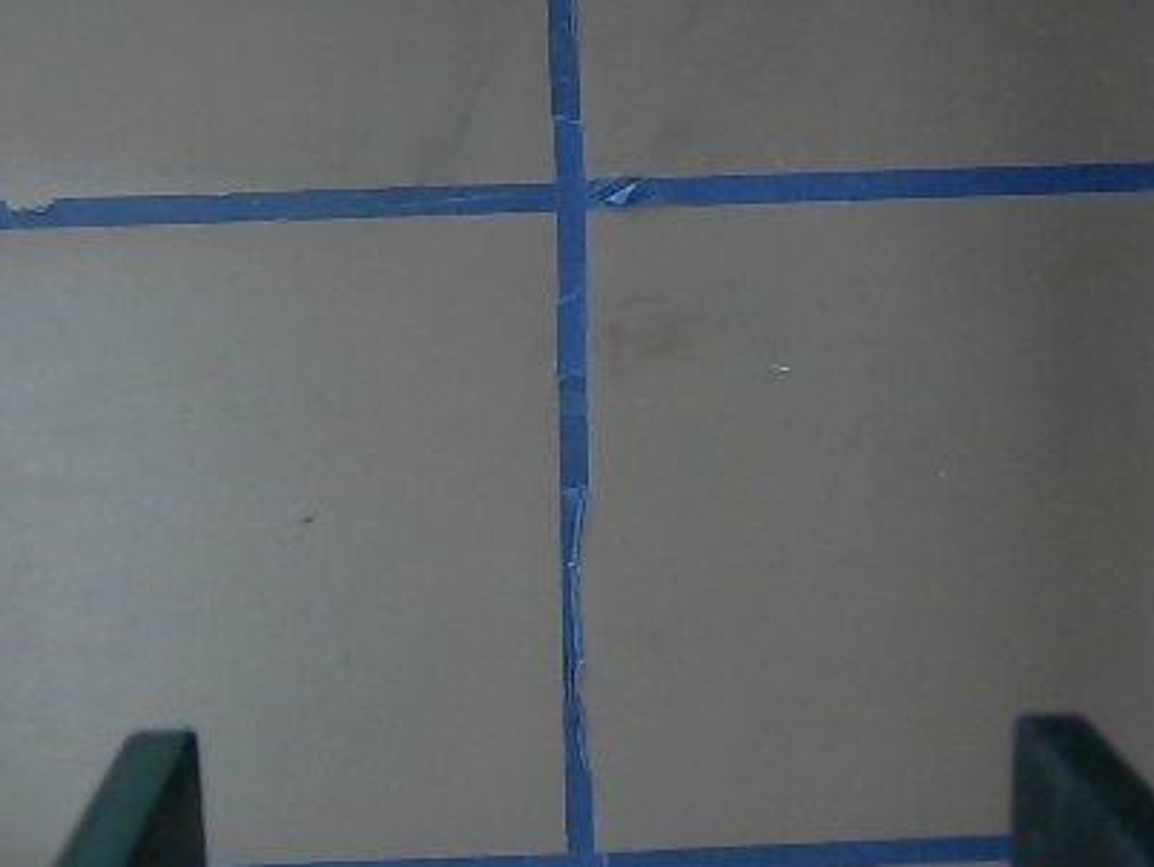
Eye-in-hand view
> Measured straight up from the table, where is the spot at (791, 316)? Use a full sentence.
Measured up from the table, the spot at (791, 316) is at 0.0 cm.
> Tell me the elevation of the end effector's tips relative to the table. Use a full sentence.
The tool tip's height over the table is 29.9 cm.
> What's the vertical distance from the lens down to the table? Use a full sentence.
The camera is 45.2 cm above the table.
